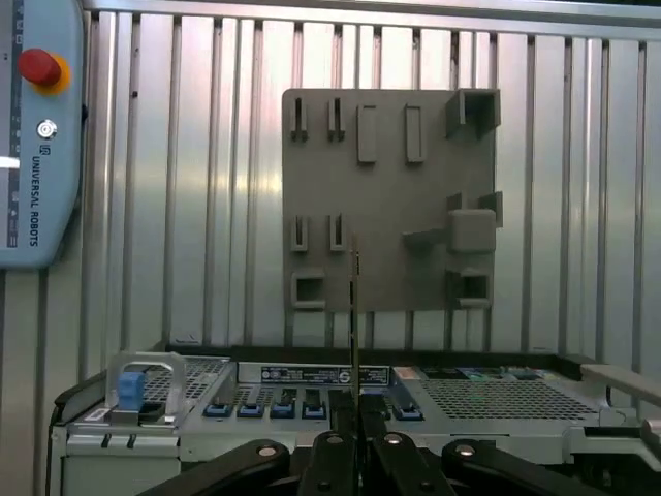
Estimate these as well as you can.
camera depth of the point at 496,208 (centimetres) = 36.7
estimated depth of the point at 367,255 (centimetres) = 39.9
the point at 448,355 or the point at 280,426 in front = point at 280,426
